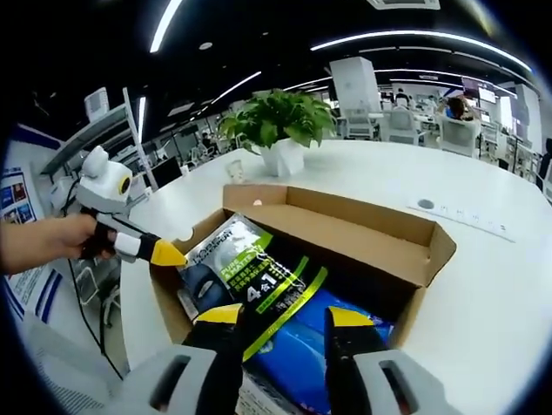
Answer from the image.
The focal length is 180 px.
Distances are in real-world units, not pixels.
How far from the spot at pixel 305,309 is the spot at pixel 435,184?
About 47.2 cm
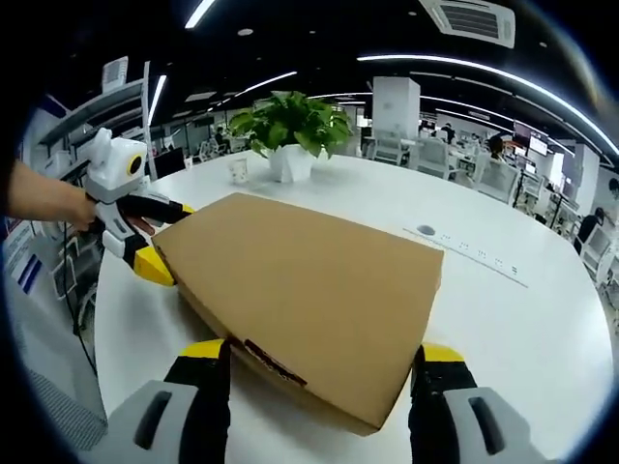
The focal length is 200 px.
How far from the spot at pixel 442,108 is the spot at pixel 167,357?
About 727.2 cm
